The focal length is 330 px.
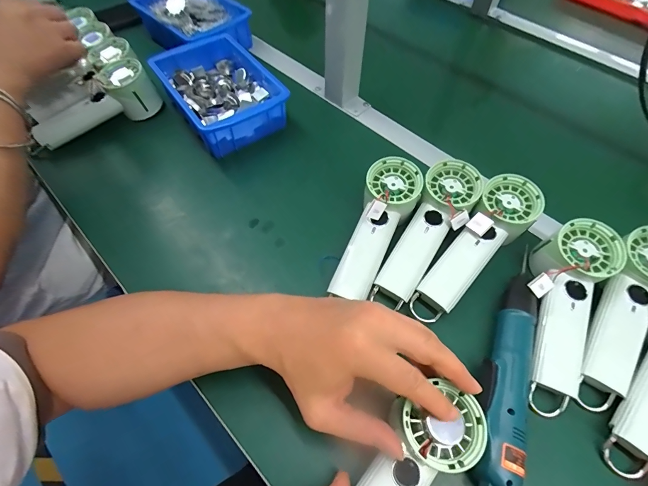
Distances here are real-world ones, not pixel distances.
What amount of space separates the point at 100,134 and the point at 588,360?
2.199ft

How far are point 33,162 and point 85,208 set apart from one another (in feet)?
0.31

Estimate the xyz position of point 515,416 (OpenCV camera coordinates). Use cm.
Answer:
(16.0, 14.5, 27.7)

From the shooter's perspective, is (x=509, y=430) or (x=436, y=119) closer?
(x=509, y=430)

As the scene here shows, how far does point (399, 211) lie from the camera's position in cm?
39.0

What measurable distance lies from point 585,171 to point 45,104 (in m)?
1.48

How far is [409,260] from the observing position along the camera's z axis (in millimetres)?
360

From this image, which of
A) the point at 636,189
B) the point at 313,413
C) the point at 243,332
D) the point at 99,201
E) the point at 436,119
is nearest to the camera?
the point at 313,413

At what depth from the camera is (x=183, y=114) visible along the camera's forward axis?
522mm

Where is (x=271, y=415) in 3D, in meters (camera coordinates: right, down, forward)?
(-0.050, 0.164, 0.315)

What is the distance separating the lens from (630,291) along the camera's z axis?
0.33 m

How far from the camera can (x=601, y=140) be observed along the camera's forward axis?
1.09 metres

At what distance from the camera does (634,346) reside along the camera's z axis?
1.036 feet

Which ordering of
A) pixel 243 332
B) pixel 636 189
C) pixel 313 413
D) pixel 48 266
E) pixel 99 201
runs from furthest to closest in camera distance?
pixel 636 189, pixel 48 266, pixel 99 201, pixel 243 332, pixel 313 413

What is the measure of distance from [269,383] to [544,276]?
0.967ft

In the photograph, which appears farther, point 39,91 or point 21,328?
point 39,91

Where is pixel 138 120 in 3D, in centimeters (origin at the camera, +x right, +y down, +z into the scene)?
(-29.0, -19.0, 51.8)

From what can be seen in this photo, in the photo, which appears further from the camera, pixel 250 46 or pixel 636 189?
pixel 636 189

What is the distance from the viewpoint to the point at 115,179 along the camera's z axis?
0.47m

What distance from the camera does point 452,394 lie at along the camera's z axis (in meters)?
0.27

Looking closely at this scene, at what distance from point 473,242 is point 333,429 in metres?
0.24

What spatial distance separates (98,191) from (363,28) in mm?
426

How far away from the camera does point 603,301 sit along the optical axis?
34.1 cm
